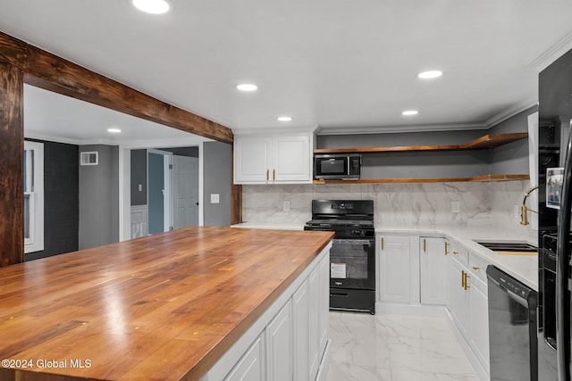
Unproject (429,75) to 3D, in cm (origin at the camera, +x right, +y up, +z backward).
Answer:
(97, 78, -245)

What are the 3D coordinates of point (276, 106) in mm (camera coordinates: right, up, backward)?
(-88, 785, -3383)

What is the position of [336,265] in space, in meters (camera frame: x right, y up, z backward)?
(0.57, -0.84, -4.07)

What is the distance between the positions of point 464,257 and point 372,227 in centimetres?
113

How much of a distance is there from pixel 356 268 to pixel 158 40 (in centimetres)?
306

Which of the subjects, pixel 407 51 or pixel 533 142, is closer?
pixel 407 51

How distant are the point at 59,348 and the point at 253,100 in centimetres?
263

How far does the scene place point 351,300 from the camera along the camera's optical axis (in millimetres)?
4027

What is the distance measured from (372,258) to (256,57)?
2.64 meters

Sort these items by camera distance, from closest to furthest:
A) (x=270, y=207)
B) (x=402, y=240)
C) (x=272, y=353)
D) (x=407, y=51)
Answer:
(x=272, y=353) < (x=407, y=51) < (x=402, y=240) < (x=270, y=207)

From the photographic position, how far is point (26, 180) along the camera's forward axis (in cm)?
523

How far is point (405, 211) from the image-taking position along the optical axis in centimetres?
452

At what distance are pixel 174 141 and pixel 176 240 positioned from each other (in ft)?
11.2

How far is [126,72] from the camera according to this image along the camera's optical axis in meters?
2.40

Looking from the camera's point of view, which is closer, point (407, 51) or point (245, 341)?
point (245, 341)

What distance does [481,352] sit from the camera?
258cm

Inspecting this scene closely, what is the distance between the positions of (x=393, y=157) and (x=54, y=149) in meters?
5.00

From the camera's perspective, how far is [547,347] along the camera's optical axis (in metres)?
1.13

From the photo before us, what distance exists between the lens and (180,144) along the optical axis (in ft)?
17.9

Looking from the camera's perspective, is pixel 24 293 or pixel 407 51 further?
pixel 407 51

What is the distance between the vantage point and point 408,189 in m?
4.50

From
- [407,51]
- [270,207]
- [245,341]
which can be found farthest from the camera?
[270,207]

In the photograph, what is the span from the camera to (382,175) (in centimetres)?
456
